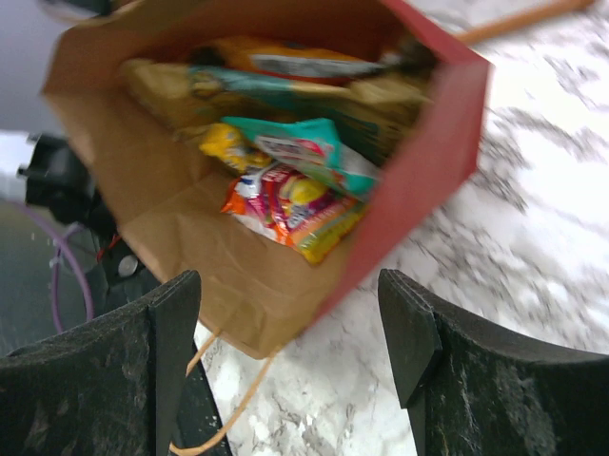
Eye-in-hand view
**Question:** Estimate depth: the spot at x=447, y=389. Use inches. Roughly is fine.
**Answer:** 3 inches.

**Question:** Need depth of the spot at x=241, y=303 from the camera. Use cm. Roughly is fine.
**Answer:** 35 centimetres.

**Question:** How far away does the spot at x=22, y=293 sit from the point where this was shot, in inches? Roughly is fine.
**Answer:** 21 inches.

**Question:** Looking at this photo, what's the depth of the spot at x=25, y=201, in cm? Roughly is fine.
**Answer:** 43 centimetres.

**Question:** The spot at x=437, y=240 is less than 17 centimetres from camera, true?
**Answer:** No.

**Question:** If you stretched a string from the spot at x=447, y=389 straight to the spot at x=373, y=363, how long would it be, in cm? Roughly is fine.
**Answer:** 30 centimetres.

